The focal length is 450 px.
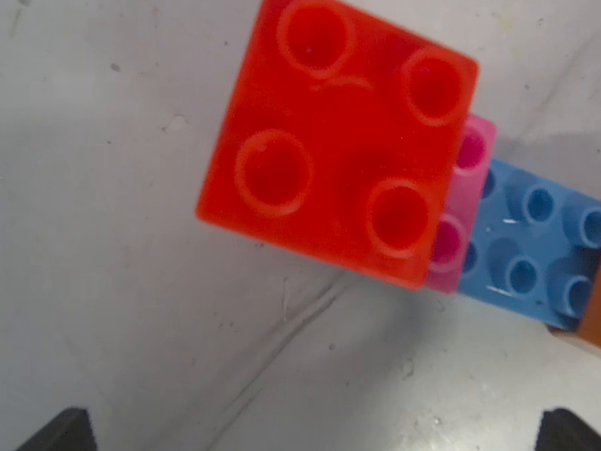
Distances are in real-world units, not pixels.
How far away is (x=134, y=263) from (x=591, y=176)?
130mm

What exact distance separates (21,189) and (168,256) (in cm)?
3.5

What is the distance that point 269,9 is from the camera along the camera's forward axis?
0.058 m

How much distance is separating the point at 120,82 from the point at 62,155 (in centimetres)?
2.0

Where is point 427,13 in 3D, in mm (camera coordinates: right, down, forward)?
(35, -56, 120)

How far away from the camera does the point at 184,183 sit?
11.1cm

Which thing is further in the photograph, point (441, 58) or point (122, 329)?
point (122, 329)

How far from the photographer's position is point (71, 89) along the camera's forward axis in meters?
0.106

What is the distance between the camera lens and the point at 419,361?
12.4cm

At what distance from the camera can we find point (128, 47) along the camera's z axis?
4.23 inches

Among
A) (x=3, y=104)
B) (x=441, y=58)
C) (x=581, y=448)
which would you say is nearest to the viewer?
(x=441, y=58)

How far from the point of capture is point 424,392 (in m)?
0.125

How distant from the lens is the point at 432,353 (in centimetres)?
12.5

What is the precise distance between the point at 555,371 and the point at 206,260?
0.338 feet

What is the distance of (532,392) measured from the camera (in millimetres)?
131

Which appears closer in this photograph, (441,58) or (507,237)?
(441,58)

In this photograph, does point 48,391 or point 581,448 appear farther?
point 48,391

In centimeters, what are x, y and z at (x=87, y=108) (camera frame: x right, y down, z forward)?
(-5.0, -2.6, 10.7)

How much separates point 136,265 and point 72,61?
0.047 meters

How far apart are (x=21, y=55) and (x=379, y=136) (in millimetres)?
90

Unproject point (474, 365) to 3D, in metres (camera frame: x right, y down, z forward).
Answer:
(0.048, 0.035, 0.127)

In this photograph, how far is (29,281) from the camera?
0.350 ft

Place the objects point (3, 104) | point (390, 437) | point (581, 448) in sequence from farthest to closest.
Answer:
point (390, 437) → point (3, 104) → point (581, 448)
